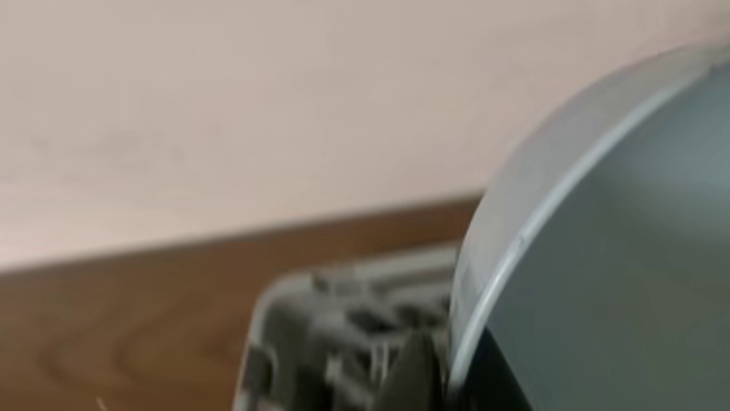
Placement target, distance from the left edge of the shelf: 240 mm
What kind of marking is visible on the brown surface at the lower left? Curved, darker grain-like lines
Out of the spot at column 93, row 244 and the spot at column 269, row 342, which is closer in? The spot at column 269, row 342
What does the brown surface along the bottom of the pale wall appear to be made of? It appears to be made of wood.
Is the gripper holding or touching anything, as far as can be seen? The dark gripper tips appear to be at the rim of a large, pale grey curved object, though it is not clear whether they are gripping it.
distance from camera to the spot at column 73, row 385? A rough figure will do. 595 mm
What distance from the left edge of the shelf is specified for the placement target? The specified distance is 240 mm.
